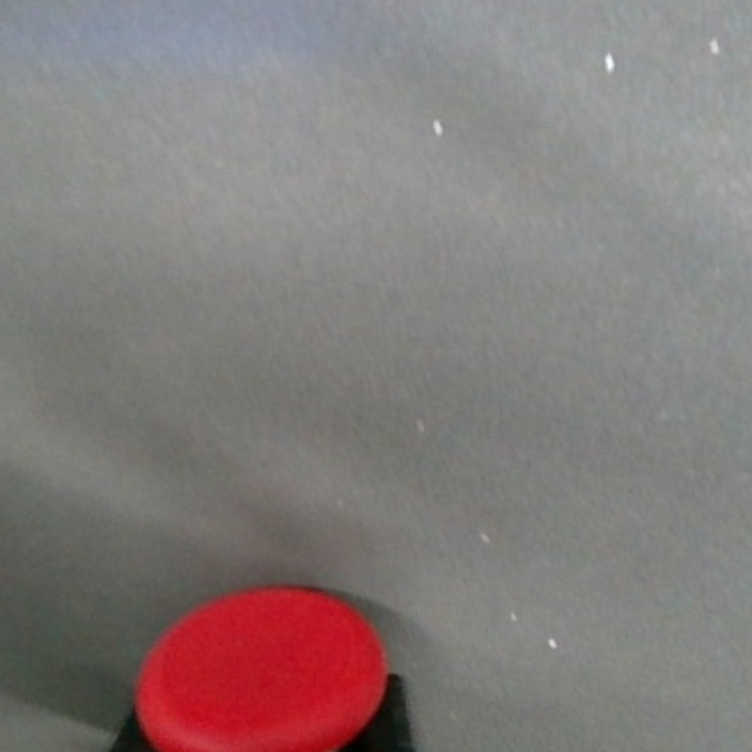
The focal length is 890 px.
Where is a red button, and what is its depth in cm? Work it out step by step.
Location: (267, 682)
Edges: (141, 680), (384, 680)
Span in pixels = 384 - 141 = 243 px
True span: about 3.7 cm
Depth = focal length * true span / span in pixels = 890 * 3.7 / 243 = 13.6 cm
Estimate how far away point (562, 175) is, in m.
0.130
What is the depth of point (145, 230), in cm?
13.3
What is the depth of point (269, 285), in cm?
13.6
